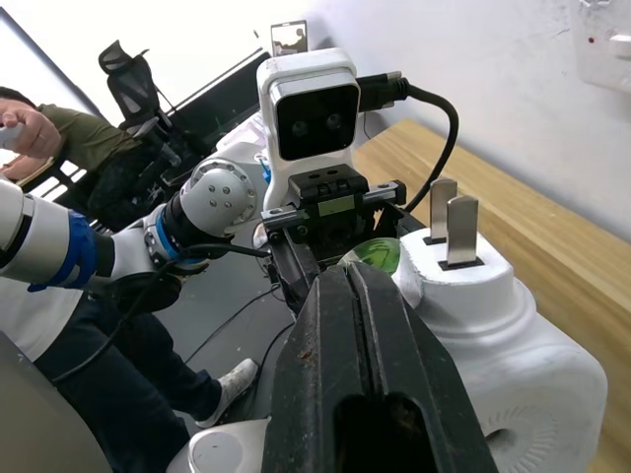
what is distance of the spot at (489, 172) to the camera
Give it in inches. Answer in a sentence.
The distance from the camera to the spot at (489, 172) is 20.8 inches.
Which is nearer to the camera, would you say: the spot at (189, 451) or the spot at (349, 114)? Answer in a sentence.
Of the spot at (189, 451) and the spot at (349, 114), the lower depth value goes to the spot at (349, 114).
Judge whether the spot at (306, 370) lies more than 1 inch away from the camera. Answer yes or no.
Yes.
